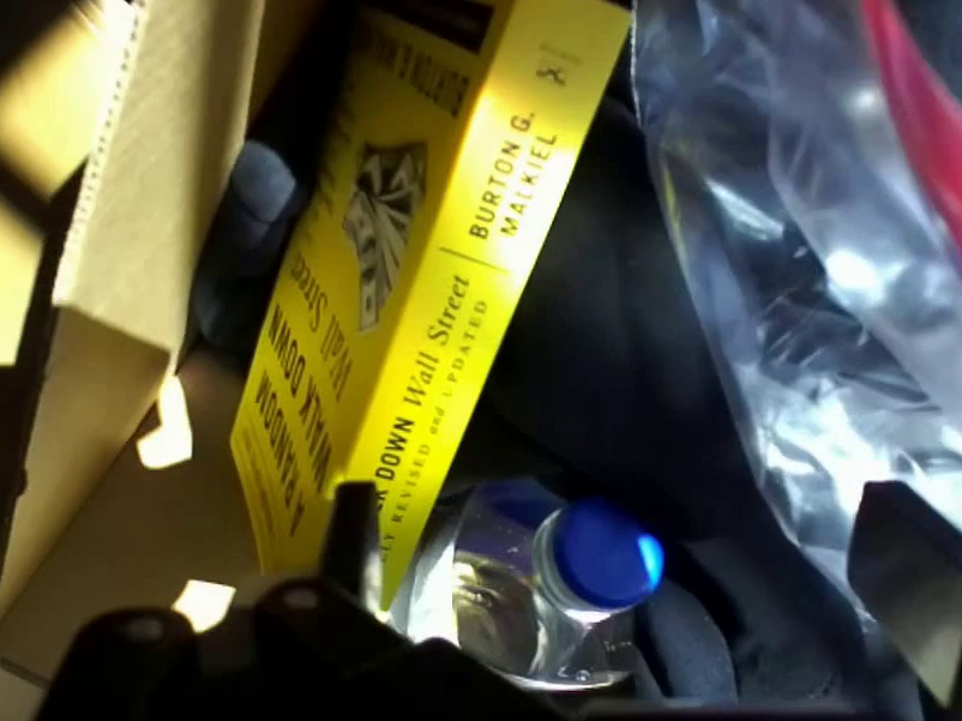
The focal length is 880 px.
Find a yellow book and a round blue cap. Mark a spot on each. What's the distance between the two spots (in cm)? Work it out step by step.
Yellow book: at (476, 73), depth: about 22.4 cm
Round blue cap: at (609, 556), depth: about 23.1 cm
Difference across the image: about 12.9 cm
Depth difference = 23.1 - 22.4 = 0.7 cm
Straight-line distance = sqrt(difference across the image^2 + depth difference^2) = sqrt(12.9^2 + 0.7^2) = 12.9 cm
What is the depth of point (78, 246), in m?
0.187
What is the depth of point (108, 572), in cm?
38.2
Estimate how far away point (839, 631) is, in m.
0.234
